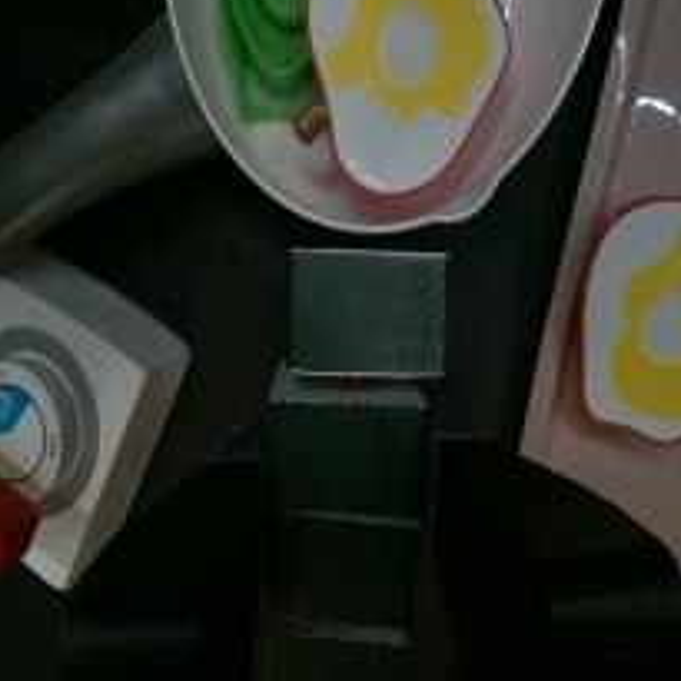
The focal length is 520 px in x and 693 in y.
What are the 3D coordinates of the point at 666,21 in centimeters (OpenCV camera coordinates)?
(9.8, -7.2, 16.5)

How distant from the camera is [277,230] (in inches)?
7.29

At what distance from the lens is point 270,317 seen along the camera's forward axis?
7.44 inches

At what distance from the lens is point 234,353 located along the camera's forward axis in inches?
7.54

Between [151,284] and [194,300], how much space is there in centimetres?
1.7

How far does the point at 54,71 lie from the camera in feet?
0.610

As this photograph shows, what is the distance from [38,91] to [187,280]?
0.075 metres

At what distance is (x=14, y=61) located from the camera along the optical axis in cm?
18.7

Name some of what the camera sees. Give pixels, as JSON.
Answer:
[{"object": "green sushi roll", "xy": [370, 307]}, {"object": "fried egg", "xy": [410, 48]}, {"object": "round white dish", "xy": [569, 31]}]

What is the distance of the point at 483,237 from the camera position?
0.183 meters

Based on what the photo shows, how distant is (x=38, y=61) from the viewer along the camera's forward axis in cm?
18.6

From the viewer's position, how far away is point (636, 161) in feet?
0.543

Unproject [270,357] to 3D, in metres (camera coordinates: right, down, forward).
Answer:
(-0.026, 0.005, 0.191)
